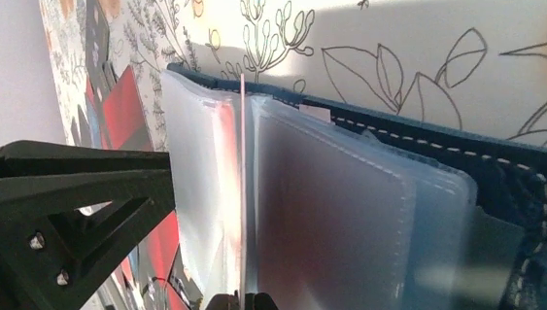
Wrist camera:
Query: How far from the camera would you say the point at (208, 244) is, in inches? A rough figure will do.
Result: Approximately 6 inches.
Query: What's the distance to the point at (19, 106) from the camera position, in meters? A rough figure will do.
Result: Approximately 0.59 meters.
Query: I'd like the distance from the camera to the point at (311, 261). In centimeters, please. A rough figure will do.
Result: Approximately 11 centimeters.
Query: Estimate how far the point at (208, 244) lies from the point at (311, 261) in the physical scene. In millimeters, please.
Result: Approximately 66 millimeters.
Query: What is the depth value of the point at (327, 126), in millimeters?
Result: Approximately 100 millimeters.
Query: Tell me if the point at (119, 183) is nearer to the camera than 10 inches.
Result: Yes.
